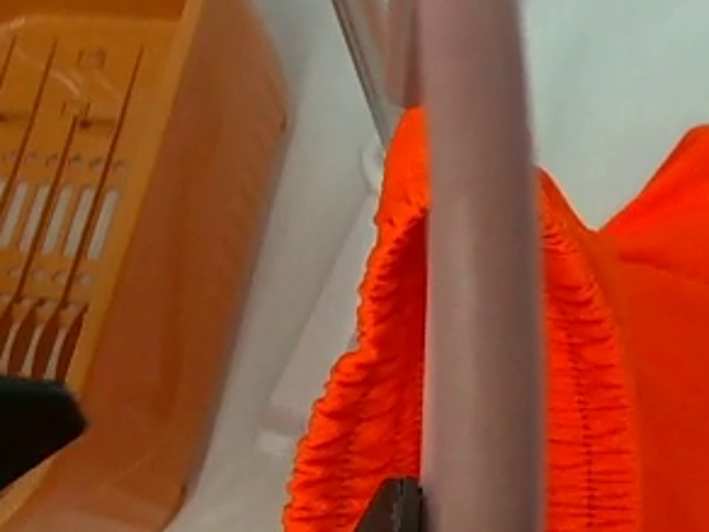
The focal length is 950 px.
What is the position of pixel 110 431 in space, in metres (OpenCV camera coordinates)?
(-0.106, 0.073, 0.422)

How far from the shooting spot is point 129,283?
0.416m

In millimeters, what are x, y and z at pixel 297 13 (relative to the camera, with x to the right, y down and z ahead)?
(-36, -164, 654)

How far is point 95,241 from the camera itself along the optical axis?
1.964 ft

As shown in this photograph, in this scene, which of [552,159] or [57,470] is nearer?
[57,470]

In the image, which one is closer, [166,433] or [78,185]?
[166,433]

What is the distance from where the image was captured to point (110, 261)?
405mm

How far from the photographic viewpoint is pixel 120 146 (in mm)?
623

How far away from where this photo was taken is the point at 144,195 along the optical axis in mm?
419

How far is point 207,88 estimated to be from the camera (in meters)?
0.471

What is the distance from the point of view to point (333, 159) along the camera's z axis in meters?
0.600

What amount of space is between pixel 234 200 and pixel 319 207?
73 mm

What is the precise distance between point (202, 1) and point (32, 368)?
24.7 cm

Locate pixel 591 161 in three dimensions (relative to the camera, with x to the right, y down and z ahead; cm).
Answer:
(13.9, -6.1, 55.7)

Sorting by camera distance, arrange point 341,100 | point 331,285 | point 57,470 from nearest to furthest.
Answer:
point 57,470 < point 331,285 < point 341,100

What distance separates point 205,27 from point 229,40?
0.031 meters

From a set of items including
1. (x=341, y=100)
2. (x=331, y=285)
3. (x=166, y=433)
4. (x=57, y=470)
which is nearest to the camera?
(x=57, y=470)

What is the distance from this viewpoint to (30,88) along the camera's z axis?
65.6cm

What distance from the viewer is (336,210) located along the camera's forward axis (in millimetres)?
585

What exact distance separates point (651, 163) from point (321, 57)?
223 millimetres

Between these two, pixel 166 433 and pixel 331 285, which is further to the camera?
pixel 331 285

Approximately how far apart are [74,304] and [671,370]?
0.348m

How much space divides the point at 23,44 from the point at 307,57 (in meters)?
0.191
